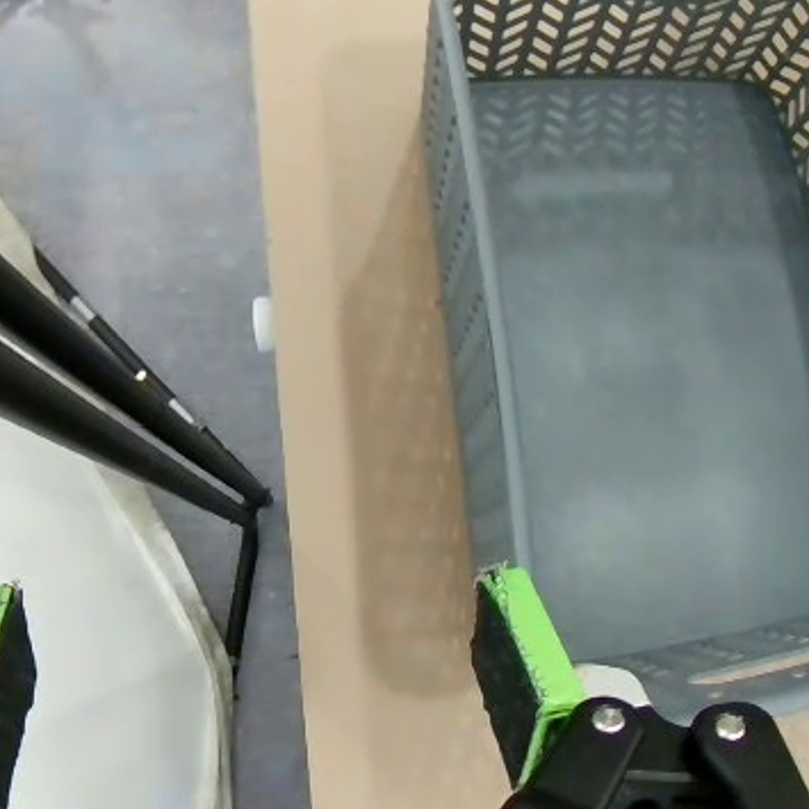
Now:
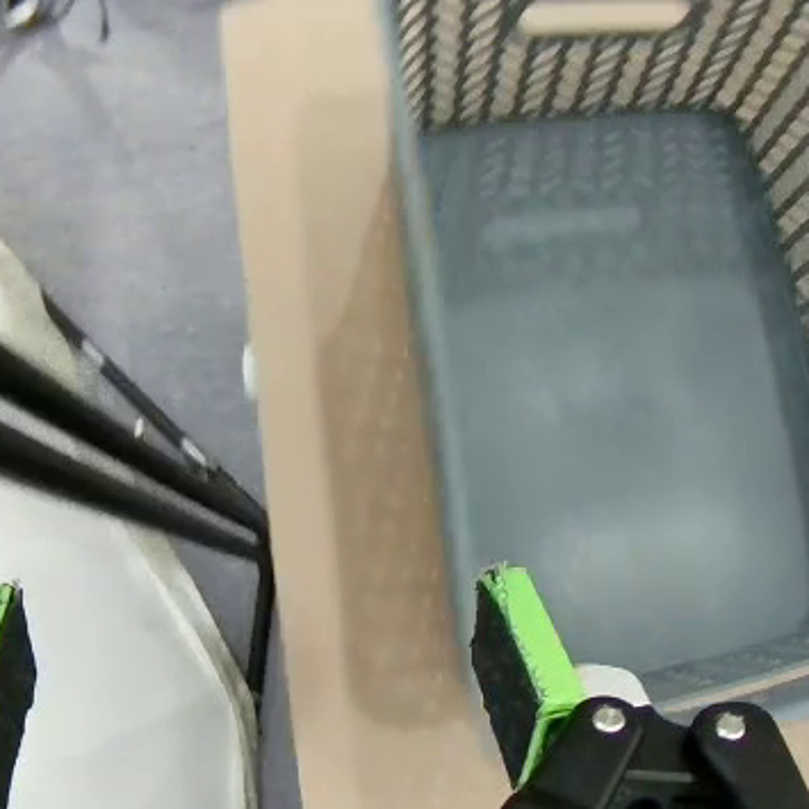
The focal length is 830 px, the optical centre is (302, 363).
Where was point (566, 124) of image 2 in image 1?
[601, 84]
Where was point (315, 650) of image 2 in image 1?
[328, 612]
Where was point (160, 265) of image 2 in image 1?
[155, 225]
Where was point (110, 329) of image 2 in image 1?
[102, 285]
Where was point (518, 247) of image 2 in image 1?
[550, 204]
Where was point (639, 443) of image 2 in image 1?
[667, 410]
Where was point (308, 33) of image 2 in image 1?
out of view
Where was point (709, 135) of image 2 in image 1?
[743, 106]
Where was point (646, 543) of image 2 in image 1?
[671, 514]
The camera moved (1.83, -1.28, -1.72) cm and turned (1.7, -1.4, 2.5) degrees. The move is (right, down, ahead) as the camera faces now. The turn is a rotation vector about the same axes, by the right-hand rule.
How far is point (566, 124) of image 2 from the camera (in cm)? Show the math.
In image 1: (601, 84)
Lens distortion: too large to triangulate
Depth by eye ~ 41.7 cm
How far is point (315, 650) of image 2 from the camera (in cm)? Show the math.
In image 1: (328, 612)
Lens distortion: too large to triangulate
Depth by eye ~ 36.0 cm
